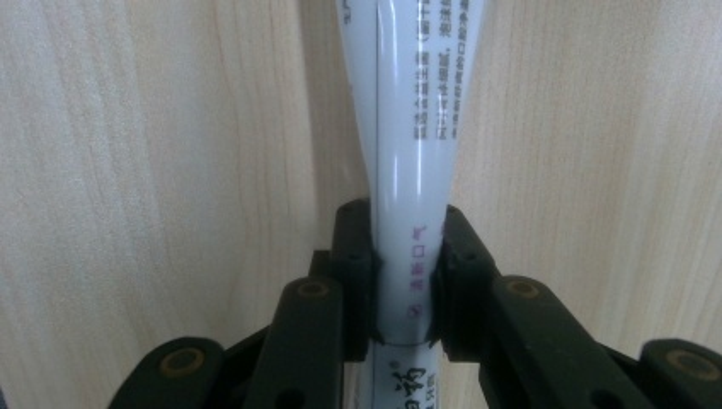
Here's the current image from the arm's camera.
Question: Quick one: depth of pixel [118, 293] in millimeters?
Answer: Approximately 108 millimetres.

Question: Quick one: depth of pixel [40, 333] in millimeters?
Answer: Approximately 109 millimetres.

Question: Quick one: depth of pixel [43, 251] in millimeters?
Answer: Approximately 101 millimetres.

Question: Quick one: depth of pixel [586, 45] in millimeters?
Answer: Approximately 102 millimetres.

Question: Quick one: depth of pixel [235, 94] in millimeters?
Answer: Approximately 94 millimetres.

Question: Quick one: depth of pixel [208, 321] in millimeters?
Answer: Approximately 115 millimetres.

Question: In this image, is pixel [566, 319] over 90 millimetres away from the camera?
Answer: no

